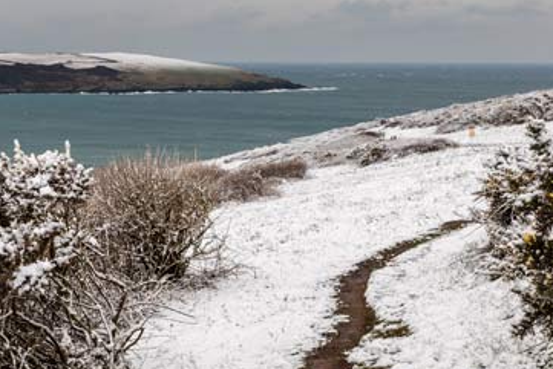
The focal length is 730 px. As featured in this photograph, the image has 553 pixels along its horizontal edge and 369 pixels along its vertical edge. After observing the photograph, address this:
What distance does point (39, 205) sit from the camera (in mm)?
13067

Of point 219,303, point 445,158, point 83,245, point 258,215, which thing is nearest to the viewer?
point 83,245

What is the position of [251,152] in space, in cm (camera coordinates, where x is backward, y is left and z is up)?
(-7273, 249, 315)

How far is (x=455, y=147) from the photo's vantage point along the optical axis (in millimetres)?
55111

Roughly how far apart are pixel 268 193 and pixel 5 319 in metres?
32.8

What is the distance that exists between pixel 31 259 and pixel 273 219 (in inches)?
794

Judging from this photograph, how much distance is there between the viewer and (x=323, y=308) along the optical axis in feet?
64.0

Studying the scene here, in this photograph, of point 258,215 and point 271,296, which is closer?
point 271,296

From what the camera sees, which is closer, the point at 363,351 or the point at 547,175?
the point at 547,175

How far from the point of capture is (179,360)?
1592 cm

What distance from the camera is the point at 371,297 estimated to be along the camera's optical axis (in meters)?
20.0

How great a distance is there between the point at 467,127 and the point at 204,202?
49358mm

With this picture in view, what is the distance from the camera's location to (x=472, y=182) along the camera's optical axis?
36983 millimetres

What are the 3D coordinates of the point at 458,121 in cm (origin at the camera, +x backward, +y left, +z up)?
(-7096, -1720, 587)

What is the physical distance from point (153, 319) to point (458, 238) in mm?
11634

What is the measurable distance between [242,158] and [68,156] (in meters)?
55.5

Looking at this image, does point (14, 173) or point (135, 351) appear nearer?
point (14, 173)

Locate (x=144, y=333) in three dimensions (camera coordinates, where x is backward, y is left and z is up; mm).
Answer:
(-17770, 3271, -3688)

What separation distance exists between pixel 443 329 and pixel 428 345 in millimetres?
917

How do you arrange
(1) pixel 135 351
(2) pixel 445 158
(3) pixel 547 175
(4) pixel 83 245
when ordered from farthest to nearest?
(2) pixel 445 158 → (1) pixel 135 351 → (4) pixel 83 245 → (3) pixel 547 175

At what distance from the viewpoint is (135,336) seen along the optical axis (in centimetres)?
1760

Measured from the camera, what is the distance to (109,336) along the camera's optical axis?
1442 centimetres

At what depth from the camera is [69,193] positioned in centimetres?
1398
